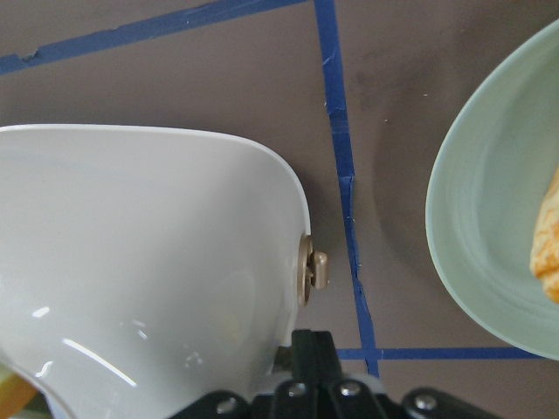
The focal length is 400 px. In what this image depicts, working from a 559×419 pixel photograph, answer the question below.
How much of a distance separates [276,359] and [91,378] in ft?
0.301

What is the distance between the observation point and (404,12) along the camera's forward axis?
7.79 inches

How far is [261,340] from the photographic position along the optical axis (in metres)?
0.204

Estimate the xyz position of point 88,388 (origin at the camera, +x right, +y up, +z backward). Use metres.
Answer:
(-0.096, -0.089, -0.196)

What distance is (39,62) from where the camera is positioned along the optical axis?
0.249 metres

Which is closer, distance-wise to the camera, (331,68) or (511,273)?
(331,68)

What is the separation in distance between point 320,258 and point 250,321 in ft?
0.160

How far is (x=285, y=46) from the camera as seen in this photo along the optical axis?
0.707 feet

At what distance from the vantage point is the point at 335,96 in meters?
0.221

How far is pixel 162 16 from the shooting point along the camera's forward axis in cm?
22.2

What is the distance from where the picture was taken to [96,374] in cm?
19.7

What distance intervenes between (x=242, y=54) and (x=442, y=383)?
10.32 inches

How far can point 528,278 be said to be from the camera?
0.238 meters

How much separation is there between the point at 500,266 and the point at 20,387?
267 mm

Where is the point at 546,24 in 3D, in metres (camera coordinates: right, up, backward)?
(0.123, 0.086, -0.188)

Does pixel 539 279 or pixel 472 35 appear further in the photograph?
pixel 539 279

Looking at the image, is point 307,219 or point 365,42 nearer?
point 365,42

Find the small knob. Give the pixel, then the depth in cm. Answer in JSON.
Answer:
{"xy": [314, 271], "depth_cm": 21.4}
